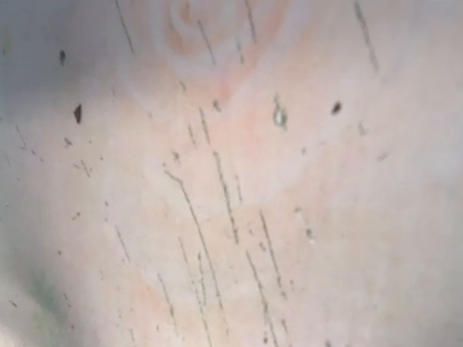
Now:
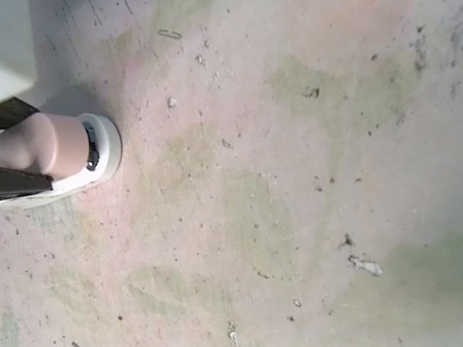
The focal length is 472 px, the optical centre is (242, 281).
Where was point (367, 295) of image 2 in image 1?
out of view
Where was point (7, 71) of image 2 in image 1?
moved
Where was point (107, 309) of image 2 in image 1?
out of view
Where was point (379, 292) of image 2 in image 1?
out of view
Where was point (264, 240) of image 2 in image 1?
out of view
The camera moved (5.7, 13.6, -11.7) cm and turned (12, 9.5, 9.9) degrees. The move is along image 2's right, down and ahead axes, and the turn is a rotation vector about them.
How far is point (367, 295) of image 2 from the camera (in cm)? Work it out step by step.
Same point in image 1: out of view, so can't triangulate
Estimated depth ≈ 15.7 cm
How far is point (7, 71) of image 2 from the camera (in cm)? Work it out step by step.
Same point in image 1: it moved, so can't triangulate
Estimated depth ≈ 9.9 cm
